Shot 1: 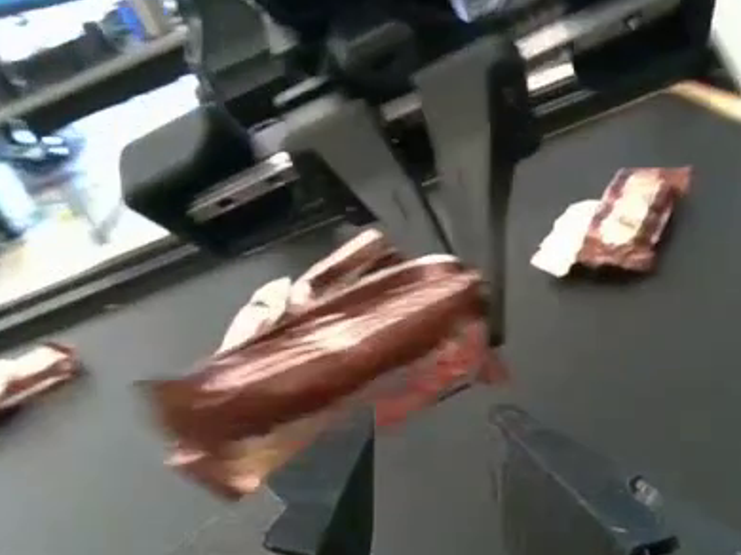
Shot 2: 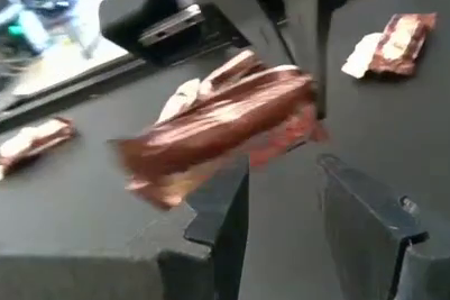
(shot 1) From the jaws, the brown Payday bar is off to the left as seen in the photo.
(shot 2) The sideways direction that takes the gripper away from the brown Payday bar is right.
